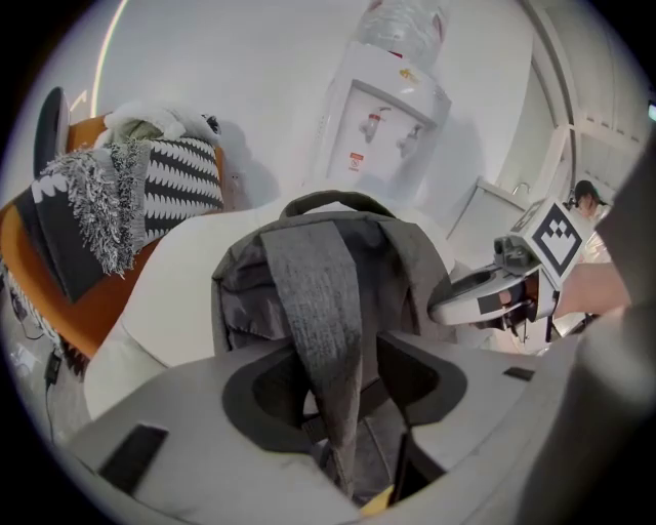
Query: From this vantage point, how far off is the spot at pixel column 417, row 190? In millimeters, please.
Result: The depth is 387mm.
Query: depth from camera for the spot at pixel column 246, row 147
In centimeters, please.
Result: Somewhere near 45.9cm.
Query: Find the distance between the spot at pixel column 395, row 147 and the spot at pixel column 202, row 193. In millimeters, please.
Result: Around 505mm, point to point.
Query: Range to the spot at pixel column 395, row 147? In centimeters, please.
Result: About 31.8cm.
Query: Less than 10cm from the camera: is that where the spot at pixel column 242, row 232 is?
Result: No
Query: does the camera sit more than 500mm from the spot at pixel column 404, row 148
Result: No
